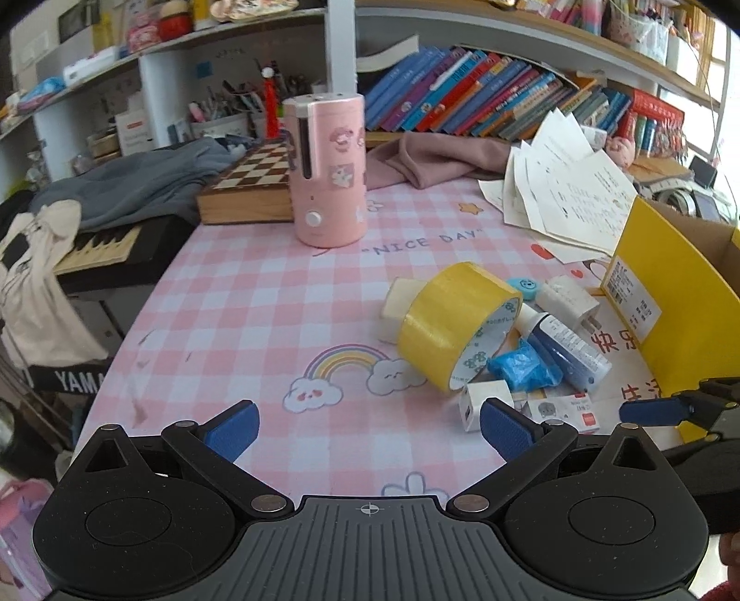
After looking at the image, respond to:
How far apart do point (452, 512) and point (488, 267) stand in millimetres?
328

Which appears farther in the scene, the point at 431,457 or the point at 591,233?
the point at 591,233

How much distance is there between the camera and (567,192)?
487 millimetres

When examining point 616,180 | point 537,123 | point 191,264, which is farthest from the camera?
point 537,123

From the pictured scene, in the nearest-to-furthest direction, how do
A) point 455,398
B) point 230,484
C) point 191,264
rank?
point 230,484 → point 455,398 → point 191,264

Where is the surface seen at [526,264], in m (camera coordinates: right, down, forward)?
(0.174, -0.062, 0.360)

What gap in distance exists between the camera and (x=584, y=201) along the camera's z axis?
477 millimetres

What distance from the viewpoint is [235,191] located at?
40.0 centimetres

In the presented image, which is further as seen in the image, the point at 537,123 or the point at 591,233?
the point at 537,123

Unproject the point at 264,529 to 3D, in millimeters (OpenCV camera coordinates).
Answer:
(-19, 37, 51)

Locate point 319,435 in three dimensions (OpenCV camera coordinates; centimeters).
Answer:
(-3.5, 7.7, 21.8)

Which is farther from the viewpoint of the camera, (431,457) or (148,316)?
(148,316)

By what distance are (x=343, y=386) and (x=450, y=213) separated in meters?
0.300

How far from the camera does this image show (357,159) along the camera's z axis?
1.064ft

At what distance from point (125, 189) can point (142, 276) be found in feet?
0.639

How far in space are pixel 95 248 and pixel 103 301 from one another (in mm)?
641

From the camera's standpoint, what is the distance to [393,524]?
54 mm

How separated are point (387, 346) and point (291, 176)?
0.684 ft

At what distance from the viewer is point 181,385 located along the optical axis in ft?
0.800

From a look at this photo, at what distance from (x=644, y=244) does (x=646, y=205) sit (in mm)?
38

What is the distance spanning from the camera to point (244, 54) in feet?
2.058

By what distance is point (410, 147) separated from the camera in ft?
1.727

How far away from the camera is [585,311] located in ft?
0.868
